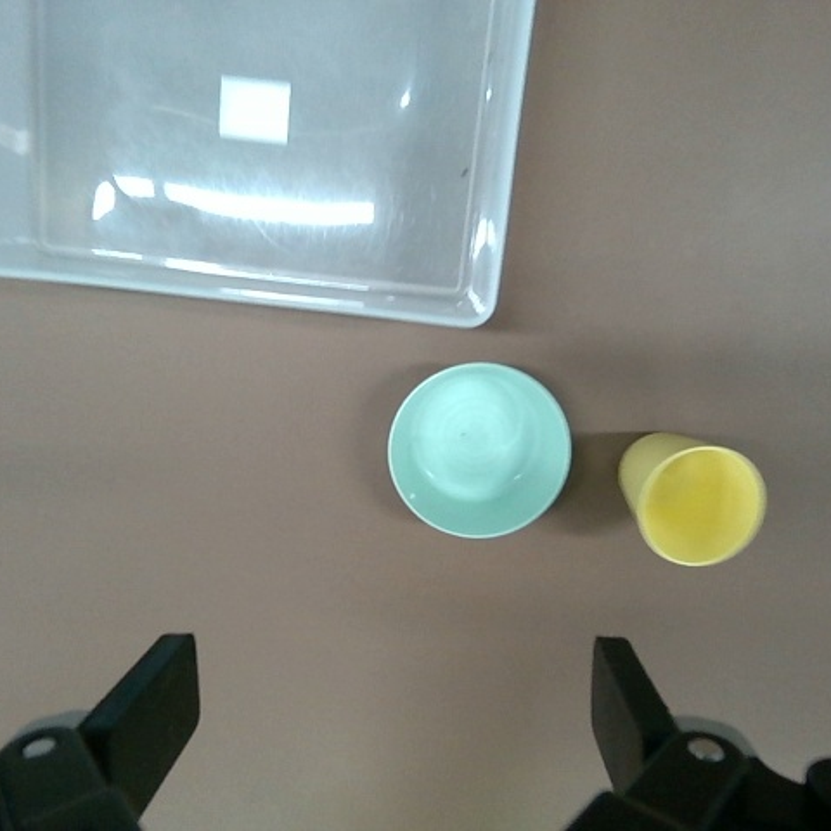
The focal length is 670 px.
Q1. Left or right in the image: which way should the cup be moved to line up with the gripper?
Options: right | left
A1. left

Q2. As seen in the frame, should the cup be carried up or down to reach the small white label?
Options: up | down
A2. up

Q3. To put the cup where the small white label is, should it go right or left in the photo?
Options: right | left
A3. left

